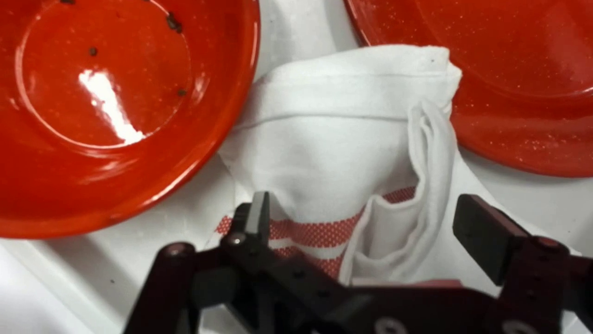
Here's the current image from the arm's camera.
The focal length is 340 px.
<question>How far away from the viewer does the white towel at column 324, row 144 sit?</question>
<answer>0.144 m</answer>
